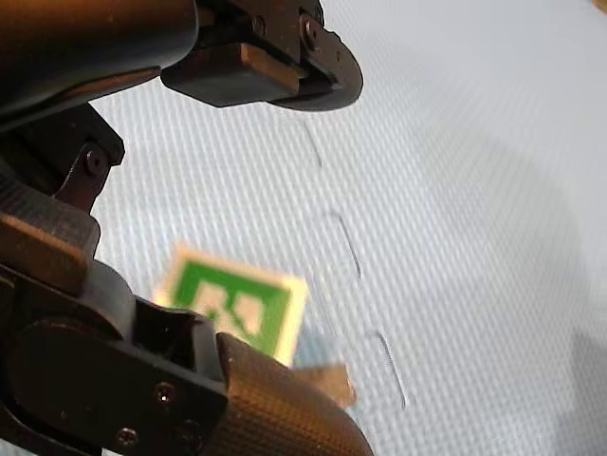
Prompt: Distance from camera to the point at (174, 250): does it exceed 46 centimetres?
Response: no

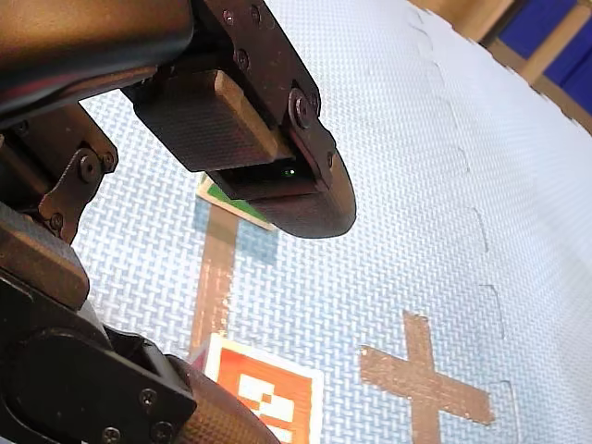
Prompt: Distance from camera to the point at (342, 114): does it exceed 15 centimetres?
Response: yes

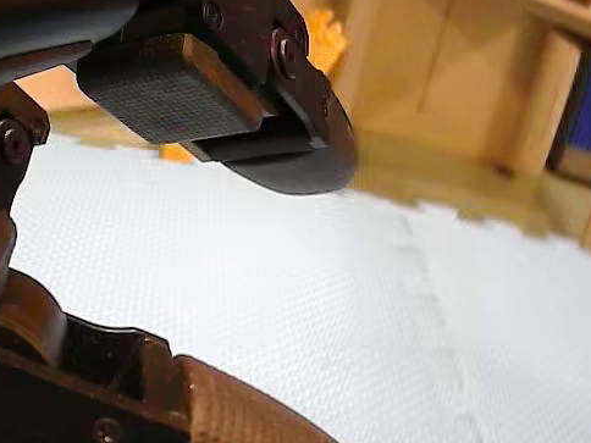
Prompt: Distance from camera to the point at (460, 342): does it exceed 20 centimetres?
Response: yes

